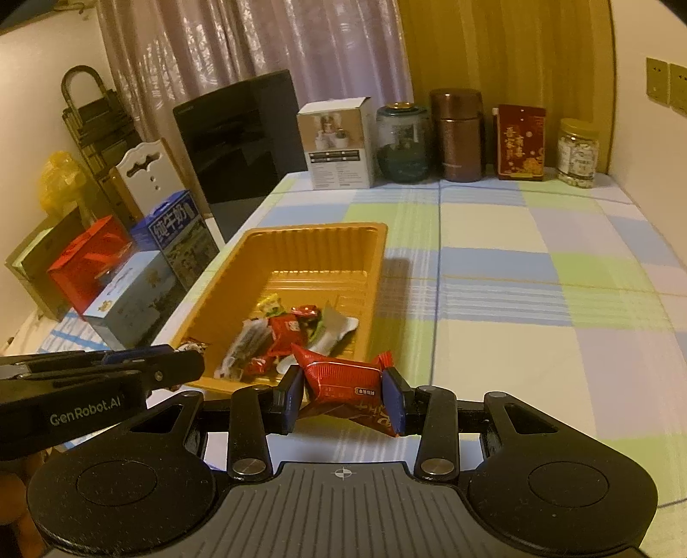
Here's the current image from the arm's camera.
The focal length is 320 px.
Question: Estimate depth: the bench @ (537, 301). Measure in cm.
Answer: I'd say 35 cm.

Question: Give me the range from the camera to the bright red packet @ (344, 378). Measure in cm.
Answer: Estimated at 14 cm.

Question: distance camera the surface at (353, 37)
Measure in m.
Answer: It's about 1.13 m away.

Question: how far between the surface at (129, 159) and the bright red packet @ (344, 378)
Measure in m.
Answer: Just about 1.49 m.

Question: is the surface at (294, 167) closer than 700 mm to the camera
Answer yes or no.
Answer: No

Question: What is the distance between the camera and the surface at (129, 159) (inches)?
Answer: Roughly 43 in from the viewpoint.

